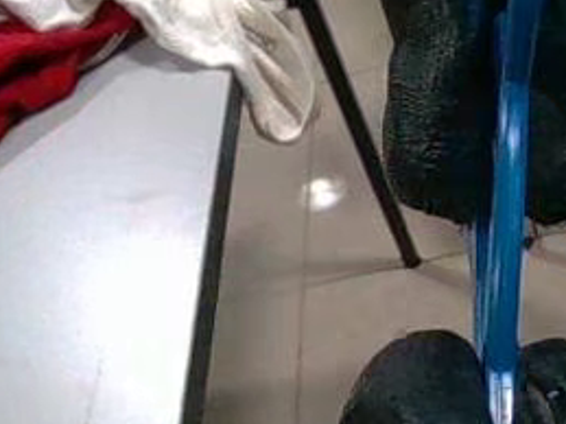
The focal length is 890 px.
Q1. Tell me the distance from the viewpoint to the point at [427, 68]. I need it in centimetres. Round it.
A1. ~11 cm

Q2. Tell me the distance from the viewpoint to the point at [545, 195]. I need it in centimetres. Round it.
A2. ~11 cm

Q3. Tell me the distance from the viewpoint to the point at [125, 248]. I need it in centimetres. Round it.
A3. ~42 cm

Q4. Tell me the distance from the viewpoint to the point at [62, 193]. I need it in centimetres. Round it.
A4. ~47 cm

Q5. Tell me the distance from the viewpoint to the point at [3, 40]. I need it in centimetres. Round it.
A5. ~55 cm

Q6. Tell me the distance from the viewpoint to the point at [505, 355]. I need it in centimetres. Round it.
A6. ~8 cm

